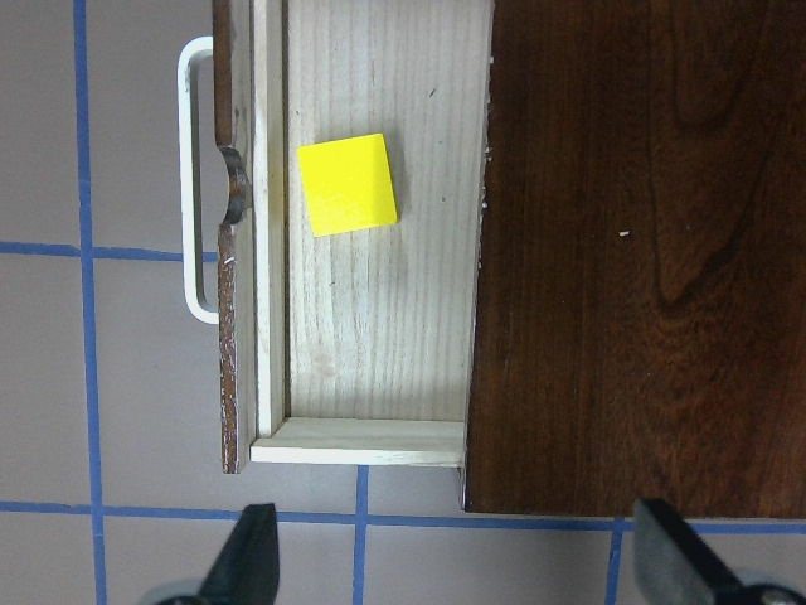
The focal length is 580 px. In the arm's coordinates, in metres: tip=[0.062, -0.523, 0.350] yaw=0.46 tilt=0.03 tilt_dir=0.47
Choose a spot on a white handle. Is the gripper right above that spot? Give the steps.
White handle: at (197, 49)
Where the gripper would land: (418, 351)
Offset right in the picture ≈ -0.122 m
Offset up in the picture ≈ 0.186 m
Picture right, in the arm's axes = (cos(yaw), sin(yaw)) = (cos(0.46), sin(0.46)) = (0.896, 0.444)
Picture up, in the arm's axes = (-sin(yaw), cos(yaw)) = (-0.444, 0.896)
Move = offset right × picture right + offset up × picture up = -0.122 × (0.896, 0.444) + 0.186 × (-0.444, 0.896) = (-0.192, 0.112) m
Target = tip + move = (0.062, -0.523) + (-0.192, 0.112) = (-0.130, -0.411) m
Length of the move = √((-0.192)² + 0.112²) = 0.222 m
Lined up (within 0.02 m)? 0.222 ≥ 0.02, so no
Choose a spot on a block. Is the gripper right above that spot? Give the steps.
Block: at (348, 189)
Where the gripper would land: (418, 351)
Offset right in the picture ≈ -0.039 m
Offset up in the picture ≈ 0.103 m
Picture right, in the arm's axes = (cos(yaw), sin(yaw)) = (cos(0.46), sin(0.46)) = (0.896, 0.444)
Picture up, in the arm's axes = (-sin(yaw), cos(yaw)) = (-0.444, 0.896)
Move = offset right × picture right + offset up × picture up = -0.039 × (0.896, 0.444) + 0.103 × (-0.444, 0.896) = (-0.081, 0.075) m
Target = tip + move = (0.062, -0.523) + (-0.081, 0.075) = (-0.019, -0.448) m
Length of the move = √((-0.081)² + 0.075²) = 0.110 m
Lined up (within 0.02 m)? 0.110 ≥ 0.02, so no
